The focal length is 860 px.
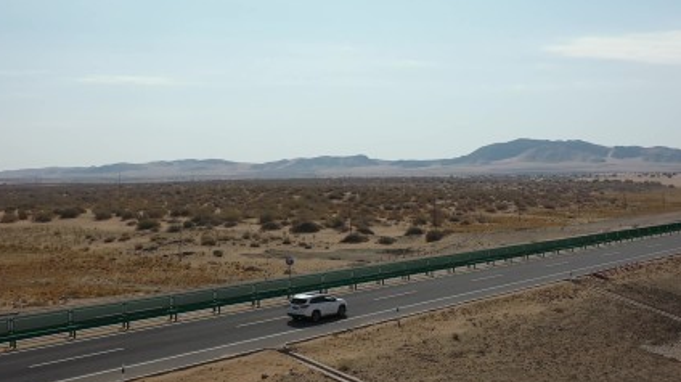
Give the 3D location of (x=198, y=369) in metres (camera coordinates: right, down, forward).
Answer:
(-4.82, 6.07, 28.80)

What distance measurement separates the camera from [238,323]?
37537mm

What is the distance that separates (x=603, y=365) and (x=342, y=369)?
12.8 m

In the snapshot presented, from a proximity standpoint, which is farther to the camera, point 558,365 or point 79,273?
point 79,273

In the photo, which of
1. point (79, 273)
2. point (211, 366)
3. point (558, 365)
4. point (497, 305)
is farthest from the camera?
point (79, 273)

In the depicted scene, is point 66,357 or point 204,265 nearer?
point 66,357

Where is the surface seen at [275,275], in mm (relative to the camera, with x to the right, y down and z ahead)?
(-4219, 5474, 55385)

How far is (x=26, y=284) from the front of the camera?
50.3m

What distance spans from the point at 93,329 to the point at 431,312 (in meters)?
15.2

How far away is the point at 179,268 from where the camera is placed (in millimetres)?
58141

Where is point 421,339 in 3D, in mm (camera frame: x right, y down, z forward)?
(3299, 6057, 34829)

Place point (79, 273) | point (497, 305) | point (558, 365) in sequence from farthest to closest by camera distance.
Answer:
point (79, 273) > point (497, 305) > point (558, 365)

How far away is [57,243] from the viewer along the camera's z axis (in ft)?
243

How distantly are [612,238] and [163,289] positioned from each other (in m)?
40.5

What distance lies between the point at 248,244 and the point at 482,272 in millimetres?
24418

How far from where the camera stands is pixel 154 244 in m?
71.8

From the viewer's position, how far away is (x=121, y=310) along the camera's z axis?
3638 centimetres

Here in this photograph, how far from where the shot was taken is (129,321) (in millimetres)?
36428

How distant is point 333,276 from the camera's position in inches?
1879

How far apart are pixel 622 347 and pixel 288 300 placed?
16386 mm

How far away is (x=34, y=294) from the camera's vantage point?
1836 inches

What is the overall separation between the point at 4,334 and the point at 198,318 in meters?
9.36

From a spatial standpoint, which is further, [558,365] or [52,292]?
[52,292]
